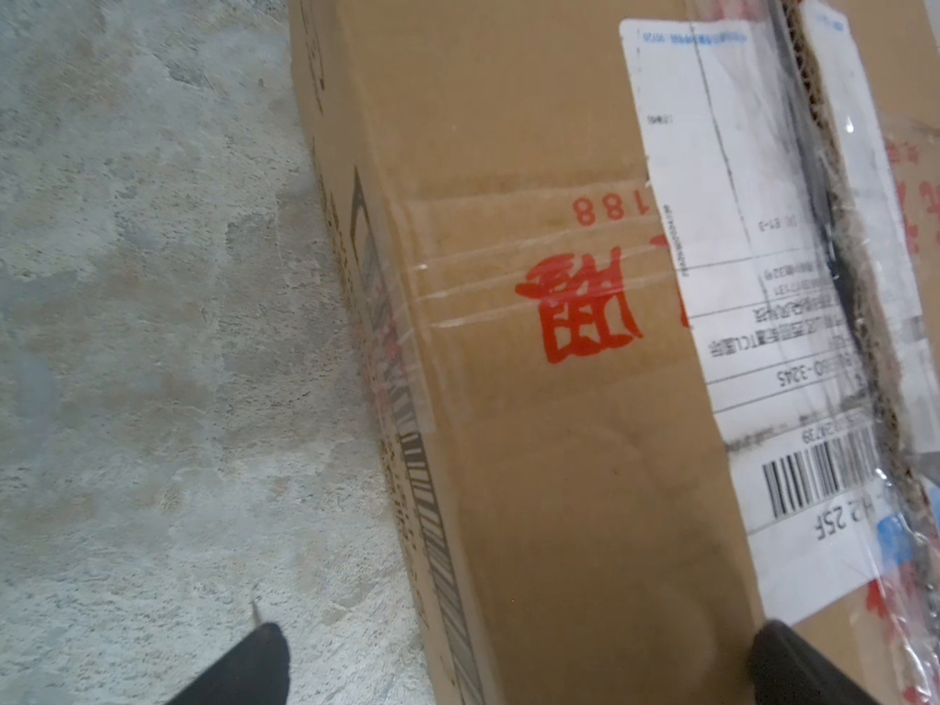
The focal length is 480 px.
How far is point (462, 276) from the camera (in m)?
0.084
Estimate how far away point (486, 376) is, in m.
0.083
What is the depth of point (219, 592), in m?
0.168
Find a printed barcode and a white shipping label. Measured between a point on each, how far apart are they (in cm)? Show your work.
Printed barcode: at (833, 465), depth ~ 10.4 cm
White shipping label: at (723, 156), depth ~ 10.6 cm
Difference across the image ~ 6.8 cm
Depth difference = 10.6 - 10.4 = 0.2 cm
Distance = sqrt(difference across the image**2 + depth difference**2) = sqrt(6.8**2 + 0.2**2) = 6.8 cm
